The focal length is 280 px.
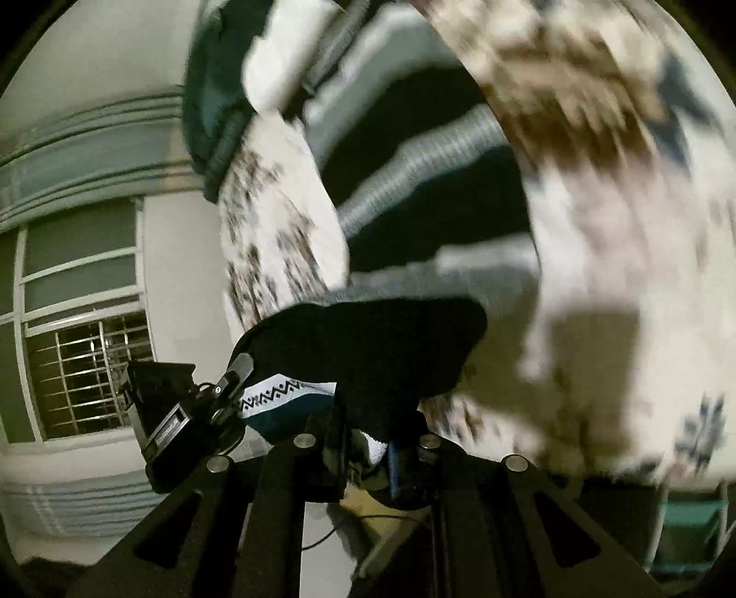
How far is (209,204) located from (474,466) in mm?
1733

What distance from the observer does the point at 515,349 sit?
0.677ft

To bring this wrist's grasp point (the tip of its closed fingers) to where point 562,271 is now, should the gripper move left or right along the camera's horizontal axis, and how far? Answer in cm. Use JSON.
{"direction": "right", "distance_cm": 13.4}

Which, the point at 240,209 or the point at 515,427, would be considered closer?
the point at 515,427

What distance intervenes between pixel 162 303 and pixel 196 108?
1.004 meters

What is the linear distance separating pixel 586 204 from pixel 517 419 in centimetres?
18.7

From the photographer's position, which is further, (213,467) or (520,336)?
(520,336)

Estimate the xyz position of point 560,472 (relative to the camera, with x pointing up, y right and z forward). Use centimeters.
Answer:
(-14.6, 17.8, 17.9)

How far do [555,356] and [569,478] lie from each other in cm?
12.5

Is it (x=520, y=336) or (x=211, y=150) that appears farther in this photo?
(x=211, y=150)

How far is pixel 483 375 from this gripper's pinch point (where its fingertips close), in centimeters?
15.7

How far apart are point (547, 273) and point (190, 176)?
1.694 meters

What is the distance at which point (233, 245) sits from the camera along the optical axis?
1.038 m

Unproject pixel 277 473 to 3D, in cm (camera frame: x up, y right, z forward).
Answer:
(-4.2, -2.3, 6.2)

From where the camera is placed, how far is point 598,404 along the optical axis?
0.147m

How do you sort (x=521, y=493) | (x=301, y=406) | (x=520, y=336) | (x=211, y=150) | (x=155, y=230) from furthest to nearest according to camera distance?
(x=155, y=230)
(x=211, y=150)
(x=520, y=336)
(x=301, y=406)
(x=521, y=493)

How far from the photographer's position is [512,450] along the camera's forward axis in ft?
0.738

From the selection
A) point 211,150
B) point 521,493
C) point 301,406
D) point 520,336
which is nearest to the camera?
point 521,493

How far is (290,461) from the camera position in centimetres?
6.8

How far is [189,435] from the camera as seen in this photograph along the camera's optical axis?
17.8cm

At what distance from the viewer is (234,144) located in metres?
0.730

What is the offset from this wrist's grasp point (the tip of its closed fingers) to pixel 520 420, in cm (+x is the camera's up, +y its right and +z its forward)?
(-6.1, 13.8, 8.3)

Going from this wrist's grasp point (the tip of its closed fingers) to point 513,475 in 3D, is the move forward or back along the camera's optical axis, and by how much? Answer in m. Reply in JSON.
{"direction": "back", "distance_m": 0.075}

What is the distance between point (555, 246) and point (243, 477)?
0.690 feet

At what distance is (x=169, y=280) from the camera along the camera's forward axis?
1.261 meters

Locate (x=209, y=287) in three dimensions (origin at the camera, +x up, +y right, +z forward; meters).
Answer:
(0.130, -0.832, 1.341)

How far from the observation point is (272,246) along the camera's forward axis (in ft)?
2.148
